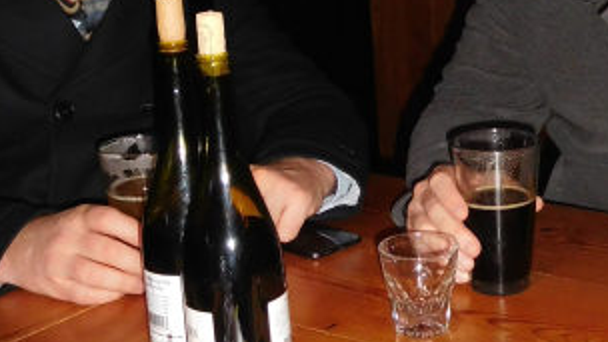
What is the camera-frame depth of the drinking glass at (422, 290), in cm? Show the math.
Opposite edges: (417, 230), (418, 338)
Real size across the view ≈ 11.6 cm
Size in the image = √((418 - 417)² + (338 - 230)²) = 108 px
Focal length ≈ 1310 px
Distance = focal length · real size / size in the image = 1310 · 11.6 / 108 = 140.7 cm
